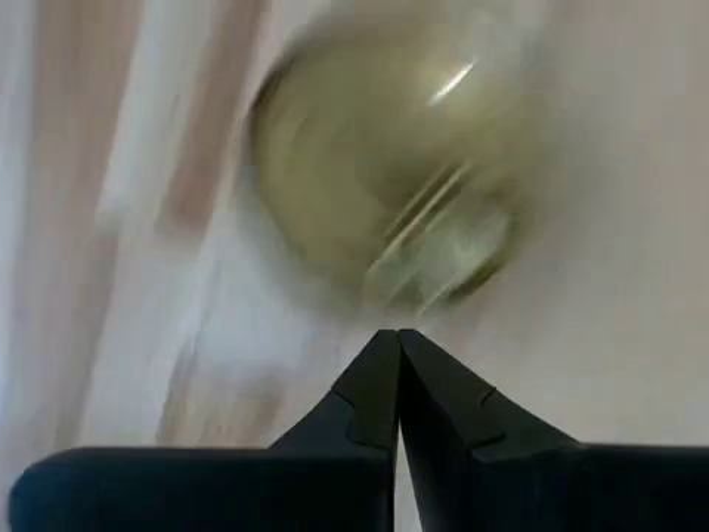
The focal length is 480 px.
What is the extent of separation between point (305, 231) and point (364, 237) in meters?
0.02

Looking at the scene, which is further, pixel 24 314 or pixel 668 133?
pixel 24 314

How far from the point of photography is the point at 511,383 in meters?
0.17

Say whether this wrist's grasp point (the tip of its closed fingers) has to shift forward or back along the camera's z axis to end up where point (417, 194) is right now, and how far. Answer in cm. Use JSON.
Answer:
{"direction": "forward", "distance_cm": 5.7}

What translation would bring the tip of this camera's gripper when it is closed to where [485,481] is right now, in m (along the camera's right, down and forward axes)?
(0.004, 0.005, -0.055)

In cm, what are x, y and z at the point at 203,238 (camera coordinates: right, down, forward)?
(-5.6, -1.0, 17.7)

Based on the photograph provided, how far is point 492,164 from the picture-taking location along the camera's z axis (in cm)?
16.2

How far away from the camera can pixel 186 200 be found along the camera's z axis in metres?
0.18

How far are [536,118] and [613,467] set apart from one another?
14.6cm

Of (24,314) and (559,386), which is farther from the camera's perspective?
(24,314)

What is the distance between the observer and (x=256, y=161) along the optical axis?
172 millimetres

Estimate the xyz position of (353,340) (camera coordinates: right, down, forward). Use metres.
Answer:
(0.000, 0.027, 0.175)

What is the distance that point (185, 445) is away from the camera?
7.38 inches

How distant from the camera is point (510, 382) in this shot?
0.17 meters

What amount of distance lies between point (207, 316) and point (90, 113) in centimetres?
8.7

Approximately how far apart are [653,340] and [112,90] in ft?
0.69

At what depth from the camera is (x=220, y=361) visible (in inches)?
7.15

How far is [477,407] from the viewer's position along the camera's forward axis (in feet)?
0.22

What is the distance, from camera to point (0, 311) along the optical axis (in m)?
0.19

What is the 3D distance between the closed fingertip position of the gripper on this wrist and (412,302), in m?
0.06

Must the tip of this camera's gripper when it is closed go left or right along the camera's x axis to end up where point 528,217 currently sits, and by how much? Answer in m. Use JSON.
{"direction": "right", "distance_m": 0.048}

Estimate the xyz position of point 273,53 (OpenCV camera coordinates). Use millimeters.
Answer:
(-28, -74, 167)

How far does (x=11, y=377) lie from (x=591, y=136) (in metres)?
0.24

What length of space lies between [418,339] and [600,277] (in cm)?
9.5

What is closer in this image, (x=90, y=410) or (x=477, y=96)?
(x=477, y=96)
